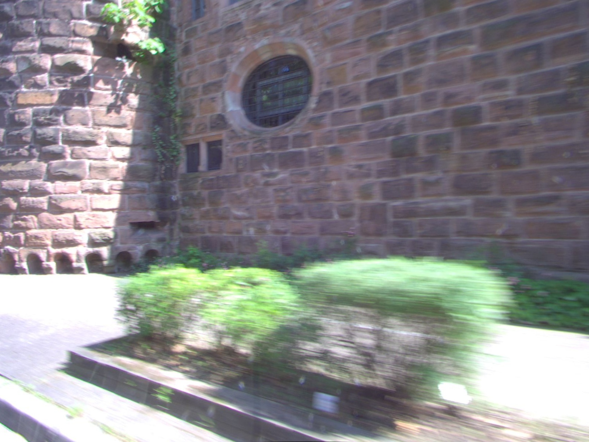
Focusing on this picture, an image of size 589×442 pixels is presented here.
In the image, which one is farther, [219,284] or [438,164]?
[219,284]

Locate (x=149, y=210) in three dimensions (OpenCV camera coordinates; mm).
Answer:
(-4019, -287, 10155)

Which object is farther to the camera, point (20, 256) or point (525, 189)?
point (20, 256)

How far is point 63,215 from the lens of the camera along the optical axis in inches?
372

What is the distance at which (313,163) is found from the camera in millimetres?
8254

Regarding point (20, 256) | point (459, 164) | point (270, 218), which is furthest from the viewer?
point (20, 256)

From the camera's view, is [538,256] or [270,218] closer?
[538,256]

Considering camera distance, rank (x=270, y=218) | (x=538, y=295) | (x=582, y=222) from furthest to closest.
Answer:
(x=270, y=218), (x=582, y=222), (x=538, y=295)

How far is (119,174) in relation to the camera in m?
9.76

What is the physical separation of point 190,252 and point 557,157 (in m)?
7.71

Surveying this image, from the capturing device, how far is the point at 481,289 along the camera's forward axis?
17.2 ft

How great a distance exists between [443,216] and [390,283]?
67.2 inches

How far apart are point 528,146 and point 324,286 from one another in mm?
4172

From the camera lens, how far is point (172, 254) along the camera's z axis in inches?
415

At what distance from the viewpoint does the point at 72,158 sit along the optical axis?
948 cm

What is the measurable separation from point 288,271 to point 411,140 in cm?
351

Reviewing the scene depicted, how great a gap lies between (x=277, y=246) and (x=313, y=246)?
3.38ft

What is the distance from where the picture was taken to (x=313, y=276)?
22.6 ft

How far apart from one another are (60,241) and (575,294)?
10.8 m

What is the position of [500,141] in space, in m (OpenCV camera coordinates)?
(3.59, -1.33, 6.20)

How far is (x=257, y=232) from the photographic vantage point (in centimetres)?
914

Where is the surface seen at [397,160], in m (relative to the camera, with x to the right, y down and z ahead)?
(2.07, -1.17, 7.23)

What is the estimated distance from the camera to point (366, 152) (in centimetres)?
753
